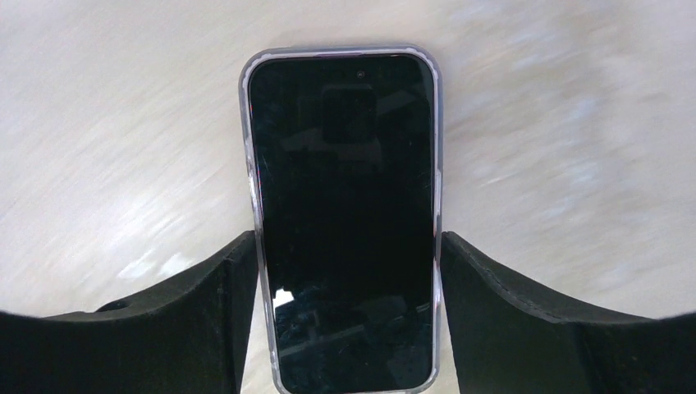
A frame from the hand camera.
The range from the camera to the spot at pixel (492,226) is 15.9 centimetres.
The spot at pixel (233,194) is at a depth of 14.9 centimetres.
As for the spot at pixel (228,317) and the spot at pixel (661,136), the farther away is the spot at pixel (661,136).
